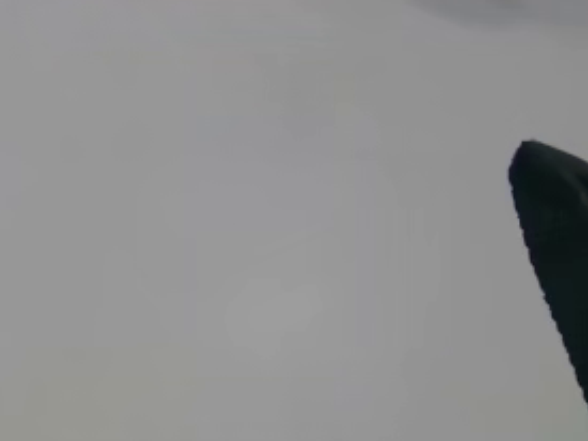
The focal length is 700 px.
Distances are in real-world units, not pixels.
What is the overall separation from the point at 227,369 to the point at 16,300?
0.283ft

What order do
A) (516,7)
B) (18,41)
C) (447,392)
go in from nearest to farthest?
(447,392) < (18,41) < (516,7)

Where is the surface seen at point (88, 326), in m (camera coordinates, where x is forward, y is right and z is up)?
(0.258, -0.079, -0.040)

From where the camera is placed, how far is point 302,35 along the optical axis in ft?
1.395

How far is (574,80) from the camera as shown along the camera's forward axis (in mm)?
441

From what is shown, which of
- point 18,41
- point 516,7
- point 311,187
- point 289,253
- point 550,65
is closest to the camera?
point 289,253

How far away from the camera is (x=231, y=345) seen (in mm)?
266

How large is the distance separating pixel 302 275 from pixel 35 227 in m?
0.115

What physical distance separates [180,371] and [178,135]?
0.133m

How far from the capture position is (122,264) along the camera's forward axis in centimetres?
28.1

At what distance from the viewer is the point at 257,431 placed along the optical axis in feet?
0.803

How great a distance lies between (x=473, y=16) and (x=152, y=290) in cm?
31.1

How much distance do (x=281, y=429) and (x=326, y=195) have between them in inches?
4.79

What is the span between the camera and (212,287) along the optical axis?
0.283 m

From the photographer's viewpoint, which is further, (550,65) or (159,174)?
(550,65)

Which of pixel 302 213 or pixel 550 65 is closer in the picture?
pixel 302 213

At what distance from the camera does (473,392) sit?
0.274 metres

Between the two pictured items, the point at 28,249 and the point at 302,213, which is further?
the point at 302,213

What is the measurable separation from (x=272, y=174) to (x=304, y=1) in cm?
17.1

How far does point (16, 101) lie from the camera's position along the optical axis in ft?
1.110

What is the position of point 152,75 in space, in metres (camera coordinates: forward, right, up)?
(0.373, -0.078, 0.079)

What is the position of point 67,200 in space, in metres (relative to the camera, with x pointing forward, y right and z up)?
(0.299, -0.101, 0.009)

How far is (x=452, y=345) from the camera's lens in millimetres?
287
